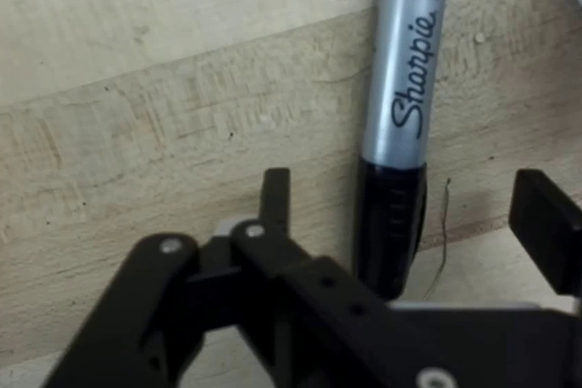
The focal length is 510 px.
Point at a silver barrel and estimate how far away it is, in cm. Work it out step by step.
Location: (408, 63)
Edge pixels: (378, 23), (441, 31)
Size in pixels = √((441 - 378)² + (31 - 23)²) = 64 px
Physical size ≈ 2.0 cm
Depth = focal length · physical size / size in pixels = 510 · 2.0 / 64 = 15.9 cm
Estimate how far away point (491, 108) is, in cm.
18.4
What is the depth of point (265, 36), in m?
0.172
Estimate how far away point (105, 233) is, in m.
0.184
